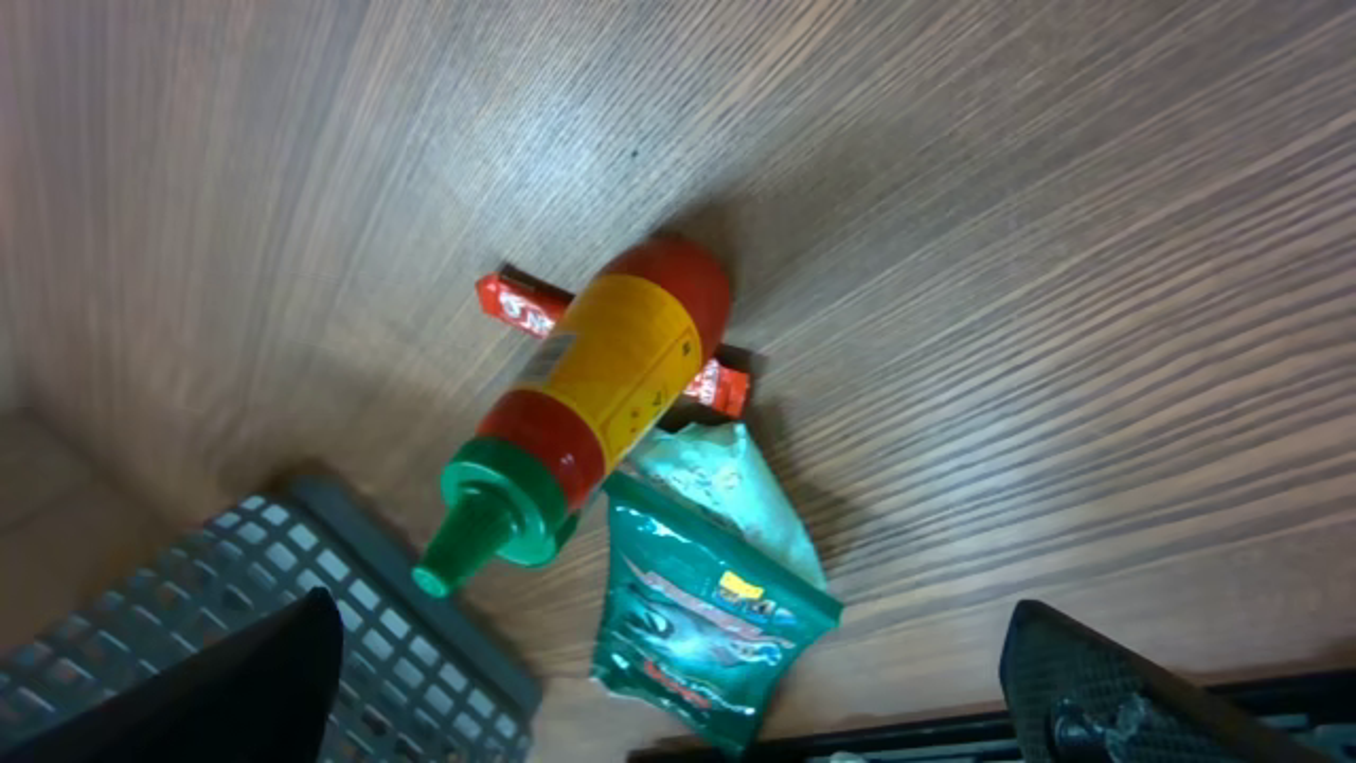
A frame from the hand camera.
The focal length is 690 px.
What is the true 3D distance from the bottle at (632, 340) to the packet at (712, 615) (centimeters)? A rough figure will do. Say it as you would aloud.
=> Twenty centimetres
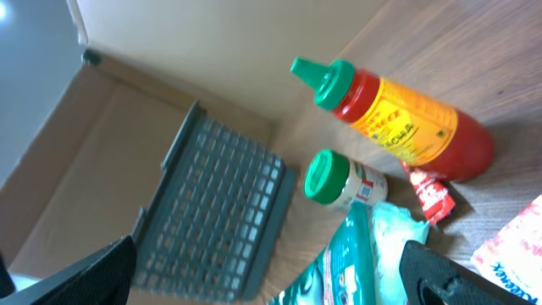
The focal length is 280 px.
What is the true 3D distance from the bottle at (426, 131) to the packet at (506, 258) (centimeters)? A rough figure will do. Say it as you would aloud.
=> Ten centimetres
